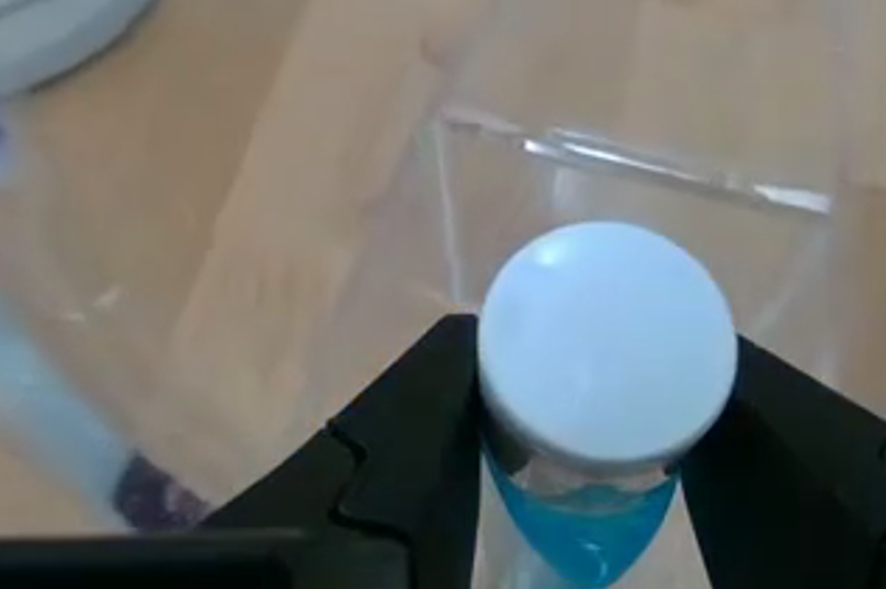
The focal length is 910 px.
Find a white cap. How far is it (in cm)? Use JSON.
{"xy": [607, 321], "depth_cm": 7.7}
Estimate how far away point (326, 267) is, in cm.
22.0
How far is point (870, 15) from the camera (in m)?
0.255
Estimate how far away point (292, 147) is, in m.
0.237
